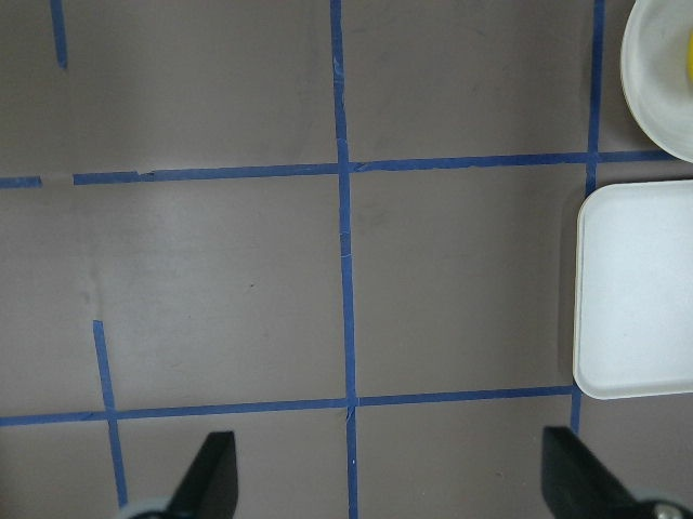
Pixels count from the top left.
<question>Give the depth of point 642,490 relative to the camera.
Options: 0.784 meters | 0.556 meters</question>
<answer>0.556 meters</answer>
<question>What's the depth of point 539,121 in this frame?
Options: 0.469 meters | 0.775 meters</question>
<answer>0.469 meters</answer>
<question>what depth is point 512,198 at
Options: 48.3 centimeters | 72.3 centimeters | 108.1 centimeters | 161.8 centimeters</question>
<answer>48.3 centimeters</answer>
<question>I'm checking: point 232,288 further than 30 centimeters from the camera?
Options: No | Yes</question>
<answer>Yes</answer>
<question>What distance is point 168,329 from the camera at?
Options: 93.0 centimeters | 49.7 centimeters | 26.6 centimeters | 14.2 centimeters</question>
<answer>49.7 centimeters</answer>
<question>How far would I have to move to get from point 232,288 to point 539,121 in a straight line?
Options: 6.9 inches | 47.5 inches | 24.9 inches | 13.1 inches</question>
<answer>13.1 inches</answer>
